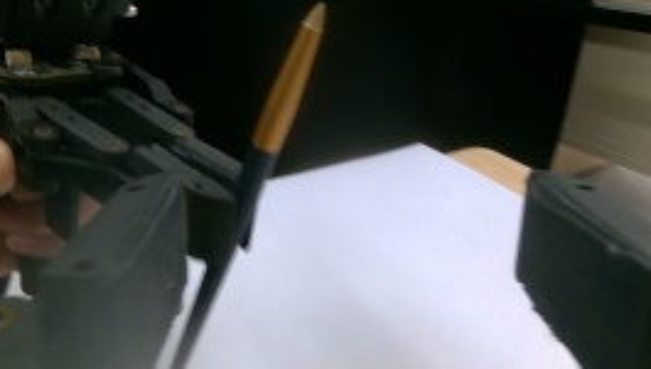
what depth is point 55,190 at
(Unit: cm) 17.3 centimetres
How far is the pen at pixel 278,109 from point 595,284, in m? 0.085 metres
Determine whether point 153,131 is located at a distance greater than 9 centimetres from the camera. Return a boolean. True
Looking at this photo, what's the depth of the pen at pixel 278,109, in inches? 5.4 inches
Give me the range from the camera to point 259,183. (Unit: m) 0.150 metres
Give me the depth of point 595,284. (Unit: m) 0.079 metres
